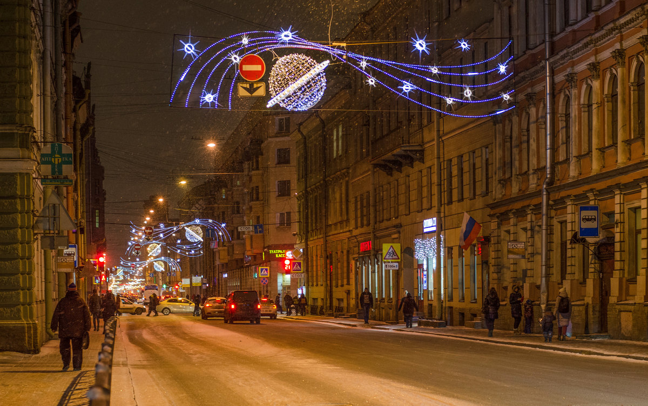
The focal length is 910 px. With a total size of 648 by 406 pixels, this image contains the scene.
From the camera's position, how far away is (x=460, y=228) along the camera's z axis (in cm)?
3825

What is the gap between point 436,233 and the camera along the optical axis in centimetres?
3788

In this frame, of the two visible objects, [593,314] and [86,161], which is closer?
[593,314]

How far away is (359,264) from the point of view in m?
55.3

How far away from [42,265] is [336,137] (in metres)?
35.9

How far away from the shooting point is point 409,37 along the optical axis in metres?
45.8

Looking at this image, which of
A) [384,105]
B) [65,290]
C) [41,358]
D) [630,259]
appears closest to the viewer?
[41,358]

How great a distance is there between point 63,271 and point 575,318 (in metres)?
16.1

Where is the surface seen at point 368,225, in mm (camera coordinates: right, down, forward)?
(2648, 1316, 53938)

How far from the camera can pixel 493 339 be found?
27359mm

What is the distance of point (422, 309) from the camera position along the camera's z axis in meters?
44.6

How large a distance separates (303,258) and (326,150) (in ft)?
33.7

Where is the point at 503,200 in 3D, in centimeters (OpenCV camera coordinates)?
(699, -8, 3531)

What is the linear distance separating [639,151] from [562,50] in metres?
5.65

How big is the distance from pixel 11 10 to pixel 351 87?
35.3 meters

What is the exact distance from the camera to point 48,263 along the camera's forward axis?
92.5 ft

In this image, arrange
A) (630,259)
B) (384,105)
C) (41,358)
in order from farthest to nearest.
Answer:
(384,105) → (630,259) → (41,358)

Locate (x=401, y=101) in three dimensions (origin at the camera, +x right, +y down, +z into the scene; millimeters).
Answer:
(4000, -5212, 46844)

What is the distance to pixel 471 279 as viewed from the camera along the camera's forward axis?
38.9m

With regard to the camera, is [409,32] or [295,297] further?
[295,297]

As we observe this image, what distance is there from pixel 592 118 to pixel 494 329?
10102 millimetres

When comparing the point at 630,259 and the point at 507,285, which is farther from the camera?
the point at 507,285

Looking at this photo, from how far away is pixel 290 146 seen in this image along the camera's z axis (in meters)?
78.7
